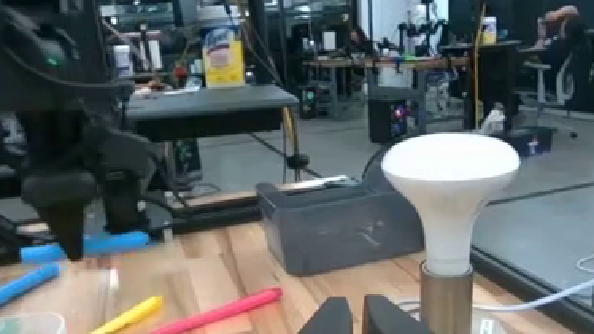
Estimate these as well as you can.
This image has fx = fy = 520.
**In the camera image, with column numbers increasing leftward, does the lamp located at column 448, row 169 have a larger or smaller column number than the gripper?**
Smaller.

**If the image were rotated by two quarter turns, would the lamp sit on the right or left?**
Left.

